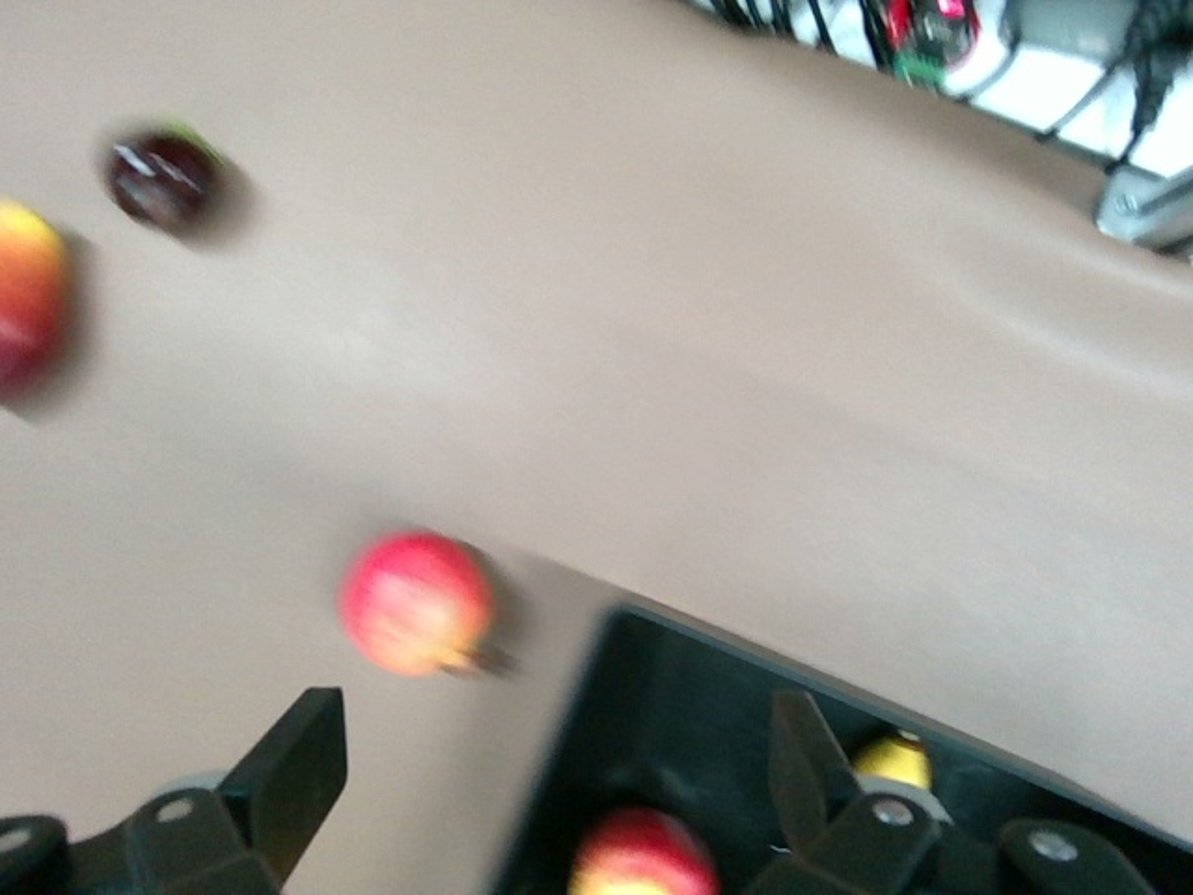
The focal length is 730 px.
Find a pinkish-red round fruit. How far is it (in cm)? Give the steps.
Pixel: (416, 601)
Endpoints: (416, 534), (416, 674)
Span in the image = 674 − 534 = 140 px
True span ≈ 7.5 cm
Distance from the camera = focal length × true span / span in the image = 730 × 7.5 / 140 = 39.1 cm
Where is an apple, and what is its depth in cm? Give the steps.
Pixel: (642, 858)
Endpoints: (576, 851), (705, 851)
Span in the image = 705 − 576 = 129 px
True span ≈ 7.2 cm
Distance from the camera = focal length × true span / span in the image = 730 × 7.2 / 129 = 40.7 cm
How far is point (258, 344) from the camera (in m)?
0.46
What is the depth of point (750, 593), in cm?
44.3
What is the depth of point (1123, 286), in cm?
43.1
